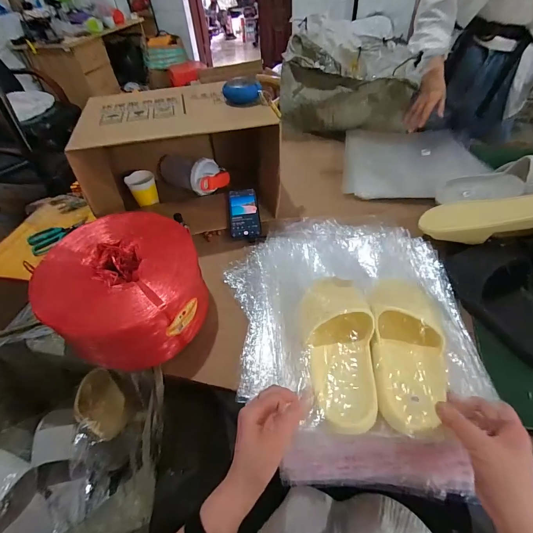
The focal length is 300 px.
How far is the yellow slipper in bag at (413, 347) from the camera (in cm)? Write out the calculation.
Opposite edges: (398, 280), (413, 434)
Actual size across the line of sight: about 23.4 cm
Apparent size = sqrt((413 - 398)^2 + (434 - 280)^2) = 155 px
Depth = focal length * actual size / apparent size = 300 * 23.4 / 155 = 45.3 cm
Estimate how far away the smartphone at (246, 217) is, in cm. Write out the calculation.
Opposite edges: (241, 190), (246, 238)
Actual size across the line of sight: about 12.2 cm
Apparent size = sqrt((246 - 241)^2 + (238 - 190)^2) = 48 px
Depth = focal length * actual size / apparent size = 300 * 12.2 / 48 = 76.2 cm
